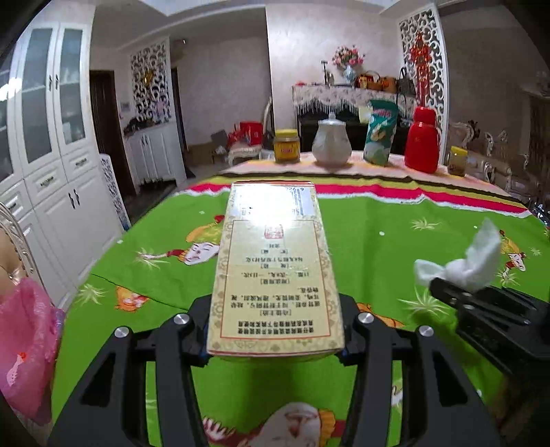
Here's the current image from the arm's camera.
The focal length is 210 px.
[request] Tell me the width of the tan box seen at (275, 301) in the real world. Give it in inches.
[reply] 2.0in
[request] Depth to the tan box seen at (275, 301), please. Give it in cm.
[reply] 7.8cm
